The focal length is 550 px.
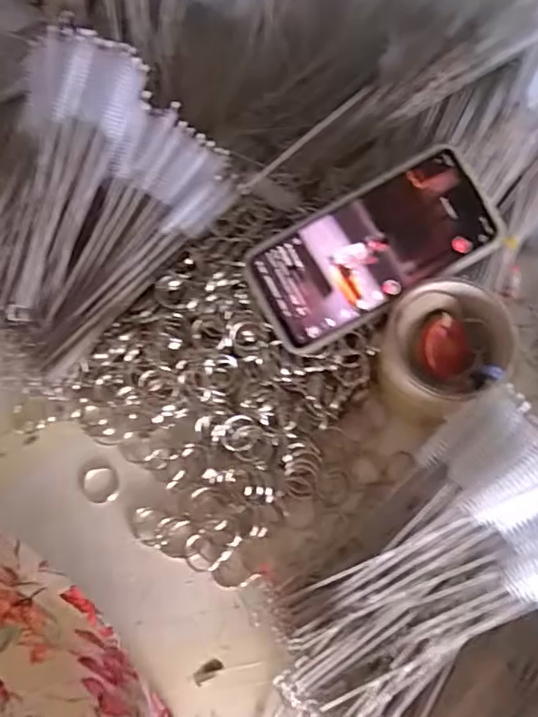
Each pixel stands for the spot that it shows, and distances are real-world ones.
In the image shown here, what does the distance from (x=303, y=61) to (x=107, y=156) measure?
0.174 metres

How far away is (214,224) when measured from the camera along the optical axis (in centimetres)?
41.2

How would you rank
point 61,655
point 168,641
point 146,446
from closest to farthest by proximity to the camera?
point 61,655 < point 168,641 < point 146,446

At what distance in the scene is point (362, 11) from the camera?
426 mm

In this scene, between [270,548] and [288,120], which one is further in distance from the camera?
[288,120]

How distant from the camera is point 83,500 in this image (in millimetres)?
394

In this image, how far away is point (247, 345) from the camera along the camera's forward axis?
390 mm

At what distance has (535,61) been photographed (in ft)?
1.077

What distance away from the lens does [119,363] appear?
400 millimetres

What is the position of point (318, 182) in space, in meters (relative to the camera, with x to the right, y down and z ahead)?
(0.038, -0.130, 0.401)

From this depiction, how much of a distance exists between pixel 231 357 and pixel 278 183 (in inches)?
5.37

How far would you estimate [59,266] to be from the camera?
419 mm

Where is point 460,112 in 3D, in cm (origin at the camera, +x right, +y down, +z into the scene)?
(13.3, -17.0, 36.2)

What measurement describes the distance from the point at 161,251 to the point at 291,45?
0.209m

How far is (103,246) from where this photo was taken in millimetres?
419

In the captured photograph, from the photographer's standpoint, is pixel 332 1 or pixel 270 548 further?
pixel 332 1

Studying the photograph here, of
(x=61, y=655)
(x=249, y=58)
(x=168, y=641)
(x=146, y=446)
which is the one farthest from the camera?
(x=249, y=58)

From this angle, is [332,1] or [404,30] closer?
[404,30]

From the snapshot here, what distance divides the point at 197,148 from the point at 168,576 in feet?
0.990

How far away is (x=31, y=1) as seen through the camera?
498mm

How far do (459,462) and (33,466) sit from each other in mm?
289

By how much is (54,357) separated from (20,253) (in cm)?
8.1

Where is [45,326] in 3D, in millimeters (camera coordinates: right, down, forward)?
(-158, -23, 415)
